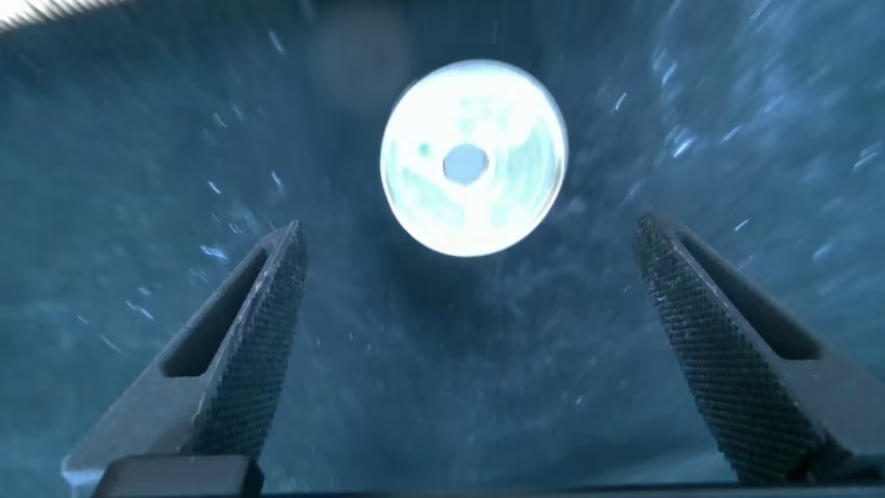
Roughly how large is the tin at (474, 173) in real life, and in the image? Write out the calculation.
Actual span ≈ 6.8 cm
Edge pixels: (474, 61), (474, 255)
Span in pixels = 255 − 61 = 194 px
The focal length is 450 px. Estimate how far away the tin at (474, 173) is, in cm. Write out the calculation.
Distance = focal length × actual span / span in pixels = 450 × 6.8 / 194 = 15.8 cm
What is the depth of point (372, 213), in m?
0.20
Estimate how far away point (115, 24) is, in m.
0.15
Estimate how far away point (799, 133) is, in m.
0.21
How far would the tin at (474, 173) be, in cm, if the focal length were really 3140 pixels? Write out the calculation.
Distance = focal length × actual span / span in pixels = 3140 × 6.8 / 194 = 110.1 cm
